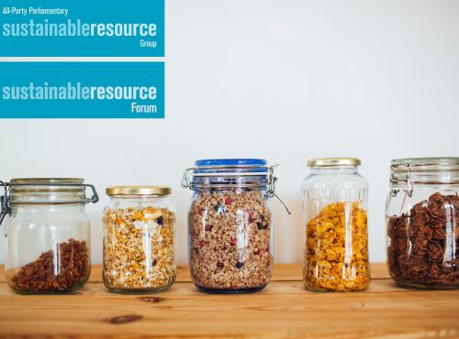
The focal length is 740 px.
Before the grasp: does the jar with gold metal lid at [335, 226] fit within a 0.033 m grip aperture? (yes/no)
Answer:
no
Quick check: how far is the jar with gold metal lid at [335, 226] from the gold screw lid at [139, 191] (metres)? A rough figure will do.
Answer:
0.26
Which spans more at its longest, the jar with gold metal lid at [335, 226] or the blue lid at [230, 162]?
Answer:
jar with gold metal lid
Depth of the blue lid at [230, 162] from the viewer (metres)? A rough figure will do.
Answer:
0.96
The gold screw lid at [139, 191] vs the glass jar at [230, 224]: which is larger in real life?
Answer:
glass jar
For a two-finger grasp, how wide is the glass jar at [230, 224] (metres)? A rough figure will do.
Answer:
0.11
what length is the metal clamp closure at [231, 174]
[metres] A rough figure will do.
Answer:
0.13
